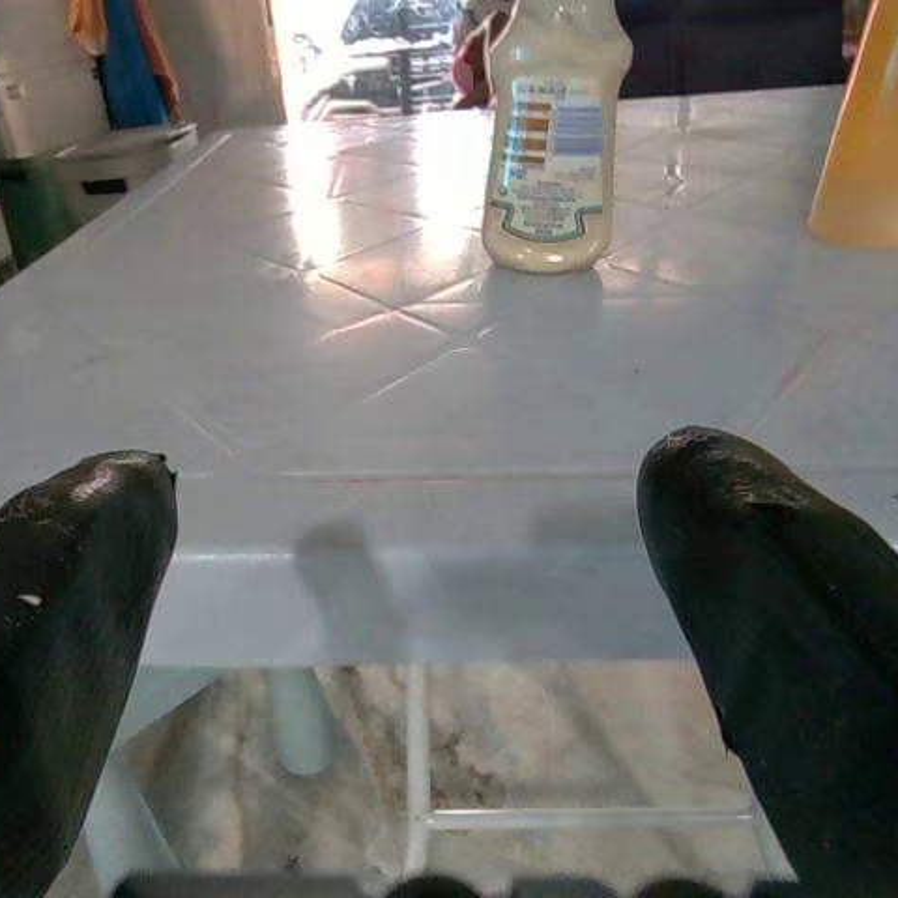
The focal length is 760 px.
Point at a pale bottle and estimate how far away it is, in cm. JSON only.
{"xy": [554, 135], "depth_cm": 32.2}
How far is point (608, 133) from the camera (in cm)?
32.6
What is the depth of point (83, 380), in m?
0.290
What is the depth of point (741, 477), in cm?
8.3
